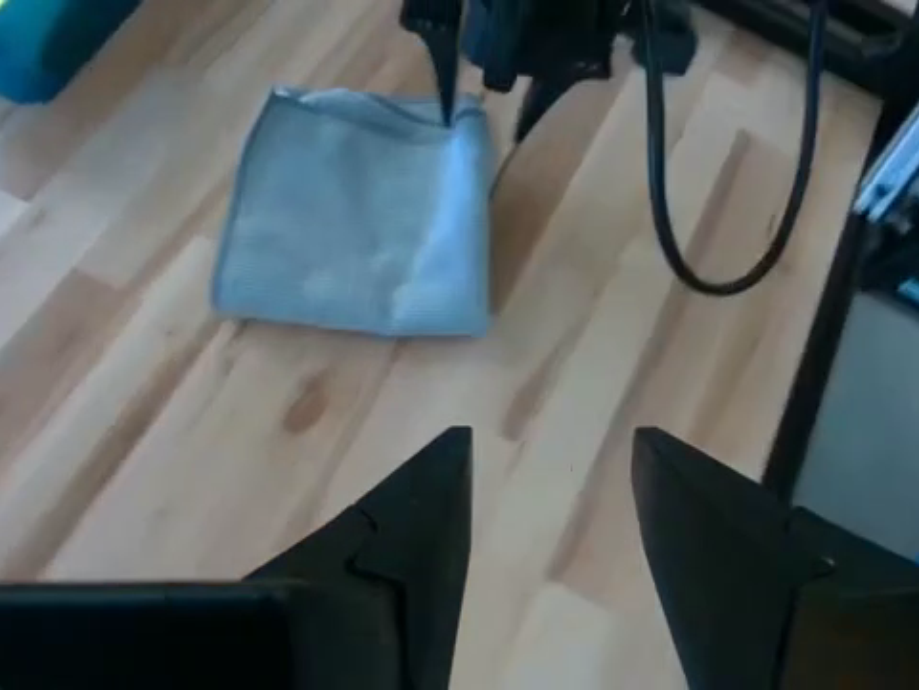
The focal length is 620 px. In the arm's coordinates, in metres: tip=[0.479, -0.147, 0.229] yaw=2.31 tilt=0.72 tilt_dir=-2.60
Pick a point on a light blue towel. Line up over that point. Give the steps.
Light blue towel: pixel (355, 242)
Going straight down, the gripper lands at: (454, 538)
Error right in the image ≈ -0.064 m
Error up in the image ≈ 0.167 m
Image right, in the arm's axes = (cos(yaw), sin(yaw)) = (cos(2.31), sin(2.31)) = (-0.674, 0.739)
Image up, in the arm's axes = (-sin(yaw), cos(yaw)) = (-0.739, -0.674)
Move = error right * image right + error up * image up = -0.064 * (-0.674, 0.739) + 0.167 * (-0.739, -0.674) = (-0.080, -0.160) m
Goal = tip + move = (0.479, -0.147) + (-0.080, -0.160) = (0.399, -0.307) m
Length of the move = sqrt((-0.080)^2 + (-0.160)^2) = 0.179 m
Already lined up (within 0.02 m)? 0.179 >= 0.02, so no
